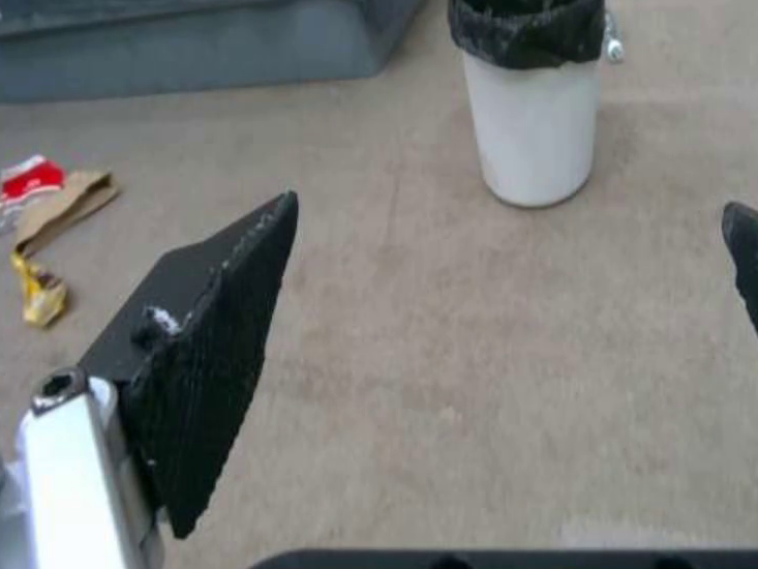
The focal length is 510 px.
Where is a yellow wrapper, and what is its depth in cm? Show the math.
Location: (40, 292)
Endpoints: (22, 289), (61, 281)
Size in the image = √((61 - 22)² + (289 - 281)²) = 40 px
Physical size ≈ 6.7 cm
Distance = focal length × physical size / size in the image = 510 × 6.7 / 40 = 85.4 cm
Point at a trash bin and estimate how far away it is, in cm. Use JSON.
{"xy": [529, 115], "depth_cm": 75.7}
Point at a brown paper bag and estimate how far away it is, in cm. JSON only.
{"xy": [64, 206], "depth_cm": 104.0}
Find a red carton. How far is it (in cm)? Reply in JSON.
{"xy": [30, 177], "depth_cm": 116.3}
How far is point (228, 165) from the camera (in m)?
1.106
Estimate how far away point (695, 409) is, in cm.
56.8
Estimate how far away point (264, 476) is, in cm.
60.5
